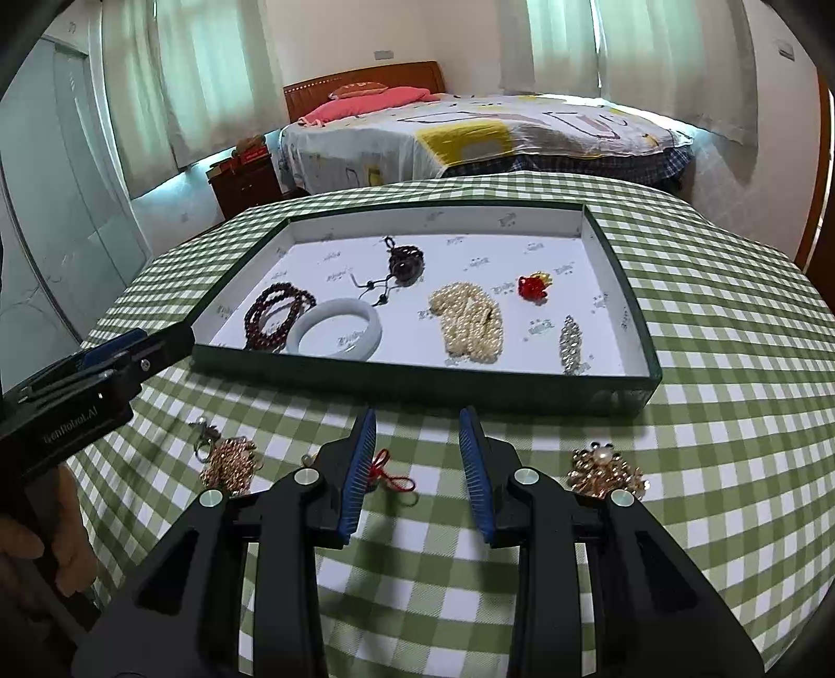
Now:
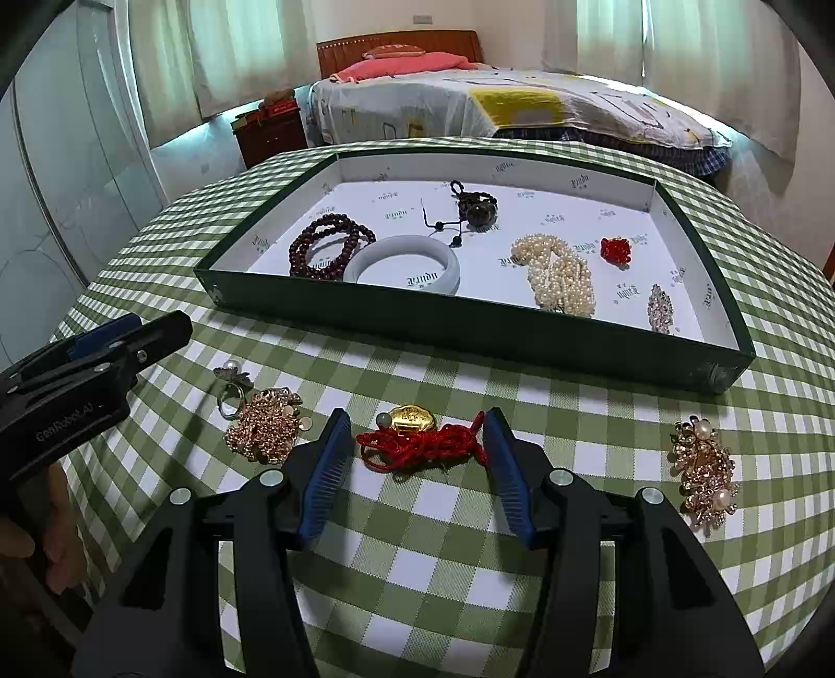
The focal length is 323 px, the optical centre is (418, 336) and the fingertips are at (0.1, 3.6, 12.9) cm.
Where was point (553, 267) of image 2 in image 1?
[465, 314]
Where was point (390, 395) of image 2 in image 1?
[319, 440]
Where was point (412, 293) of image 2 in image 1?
[334, 360]
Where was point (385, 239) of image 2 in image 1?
[322, 304]
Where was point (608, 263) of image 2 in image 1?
[525, 300]
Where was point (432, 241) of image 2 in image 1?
[359, 302]
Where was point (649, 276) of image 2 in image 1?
[566, 307]
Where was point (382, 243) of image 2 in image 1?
[319, 308]
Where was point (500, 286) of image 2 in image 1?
[415, 338]
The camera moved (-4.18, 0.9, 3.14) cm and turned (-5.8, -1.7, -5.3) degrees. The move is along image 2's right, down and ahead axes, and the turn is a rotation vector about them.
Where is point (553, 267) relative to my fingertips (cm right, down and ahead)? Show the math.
In image 1: (465, 314)
Lens distortion: too large to triangulate
Depth by eye: about 17.9 cm
Right of the camera: about 8.2 cm
Down from the camera: about -4.2 cm
From the fingertips = (right, down, depth) - fingertips = (8.2, -4.2, 17.9) - (0.1, 3.6, 12.9) = (8.1, -7.8, 5.0) cm
If I closed now, would that point be between the fingertips? no
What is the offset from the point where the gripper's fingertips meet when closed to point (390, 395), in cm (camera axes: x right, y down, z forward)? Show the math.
In image 1: (319, 440)
Lens distortion: too large to triangulate
Depth by eye: about 14.3 cm
Right of the camera = (x - centre x) * depth / focal length = (390 - 418) * 14.3 / 323 = -1.2 cm
Down from the camera = (y - centre y) * depth / focal length = (395 - 336) * 14.3 / 323 = 2.6 cm
From the fingertips = (right, down, depth) - fingertips = (-1.2, 2.6, 14.3) - (0.1, 3.6, 12.9) = (-1.3, -1.0, 1.4) cm
If I closed now, would that point be between the fingertips? no
